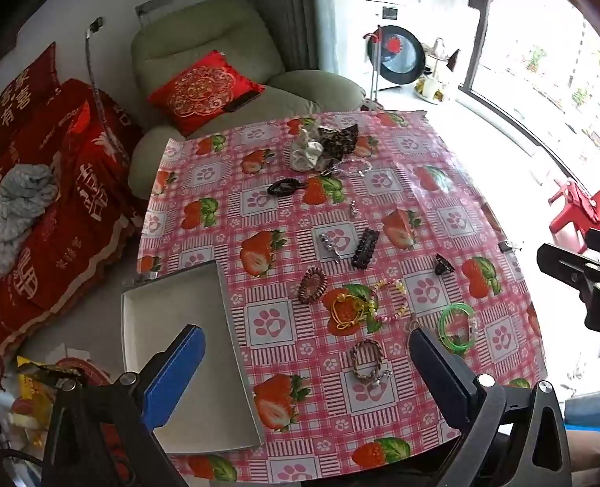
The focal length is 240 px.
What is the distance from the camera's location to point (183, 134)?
88.0 centimetres

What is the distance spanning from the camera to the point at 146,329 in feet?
1.163

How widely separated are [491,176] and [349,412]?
1.758 metres

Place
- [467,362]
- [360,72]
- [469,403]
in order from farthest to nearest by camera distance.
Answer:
[360,72] > [467,362] > [469,403]

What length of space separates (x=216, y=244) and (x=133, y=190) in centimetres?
54.3

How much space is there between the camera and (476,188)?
0.457 m

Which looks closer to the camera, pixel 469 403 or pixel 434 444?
pixel 469 403

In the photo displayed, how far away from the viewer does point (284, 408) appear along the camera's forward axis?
0.286 meters

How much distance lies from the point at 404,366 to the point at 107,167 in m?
1.116

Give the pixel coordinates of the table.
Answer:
[442,192]

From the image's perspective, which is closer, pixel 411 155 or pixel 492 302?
pixel 492 302

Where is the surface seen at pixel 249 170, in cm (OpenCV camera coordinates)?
(-11.4, -16.6, 53.0)

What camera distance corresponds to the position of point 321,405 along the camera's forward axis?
11.24 inches

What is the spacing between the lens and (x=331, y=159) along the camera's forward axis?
1.682ft

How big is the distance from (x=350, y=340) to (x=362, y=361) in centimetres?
3.7

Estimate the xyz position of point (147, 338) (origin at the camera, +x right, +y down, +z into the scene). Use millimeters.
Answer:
(-271, 163, 346)

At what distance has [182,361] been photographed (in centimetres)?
8.8

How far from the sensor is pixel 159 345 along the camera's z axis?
0.338 meters

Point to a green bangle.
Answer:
(456, 327)

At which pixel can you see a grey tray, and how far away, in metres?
[174,303], 0.377 metres
